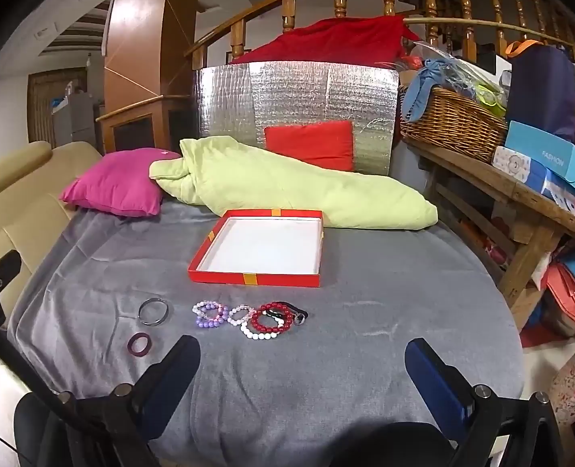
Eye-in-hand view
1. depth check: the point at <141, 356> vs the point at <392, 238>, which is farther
the point at <392, 238>
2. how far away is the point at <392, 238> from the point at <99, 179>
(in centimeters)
about 92.2 cm
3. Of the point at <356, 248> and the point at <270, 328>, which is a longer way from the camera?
the point at <356, 248>
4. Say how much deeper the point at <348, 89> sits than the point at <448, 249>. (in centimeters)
about 43.9 cm
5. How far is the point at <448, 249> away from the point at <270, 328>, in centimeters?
about 51.6 cm
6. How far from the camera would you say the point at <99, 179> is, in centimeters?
about 63.3 cm
